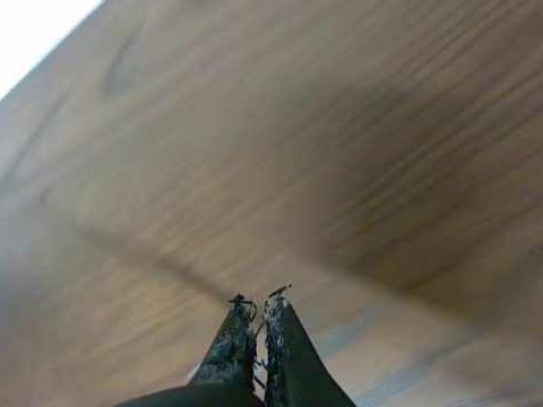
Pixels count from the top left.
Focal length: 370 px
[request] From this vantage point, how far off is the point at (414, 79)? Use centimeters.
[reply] 17.0 cm
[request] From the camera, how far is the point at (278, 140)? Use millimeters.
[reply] 194 mm
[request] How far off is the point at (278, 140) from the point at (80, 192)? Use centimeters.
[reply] 15.6 cm
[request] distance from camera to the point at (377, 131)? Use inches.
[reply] 6.8 in
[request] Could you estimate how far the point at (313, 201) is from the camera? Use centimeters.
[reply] 17.8 cm
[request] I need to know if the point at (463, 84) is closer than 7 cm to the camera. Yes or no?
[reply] no
